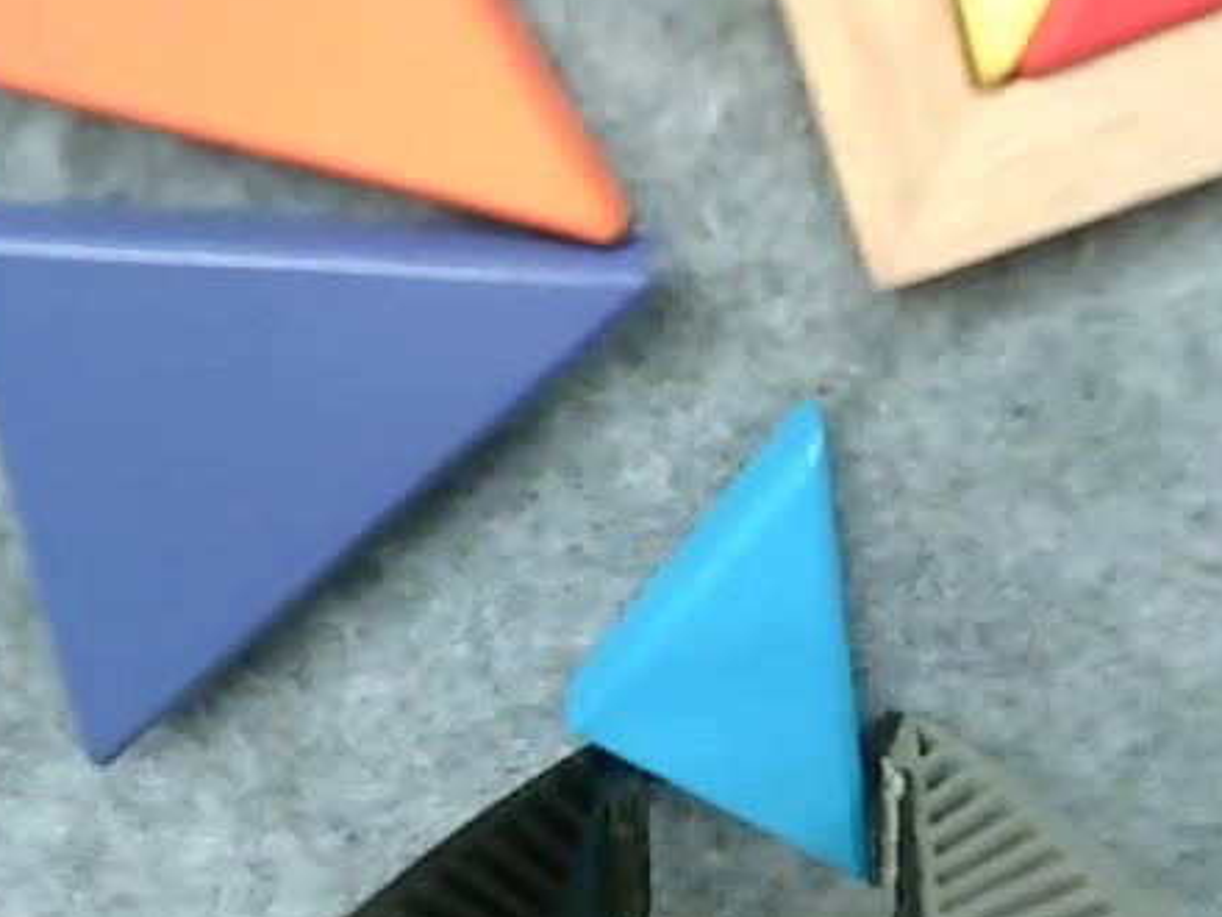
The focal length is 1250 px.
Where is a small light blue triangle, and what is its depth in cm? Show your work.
Location: (734, 646)
Opposite edges: (581, 668), (848, 637)
Size in pixels = √((848 − 581)² + (668 − 637)²) = 269 px
Physical size ≈ 2.4 cm
Depth = focal length × physical size / size in pixels = 1250 × 2.4 / 269 = 11.2 cm
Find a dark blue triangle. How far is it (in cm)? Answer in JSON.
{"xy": [218, 437], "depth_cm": 9.1}
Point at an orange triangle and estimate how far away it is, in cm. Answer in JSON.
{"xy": [245, 40], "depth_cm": 7.7}
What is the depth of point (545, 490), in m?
0.104
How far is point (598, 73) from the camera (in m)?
0.087
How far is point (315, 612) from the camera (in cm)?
11.1
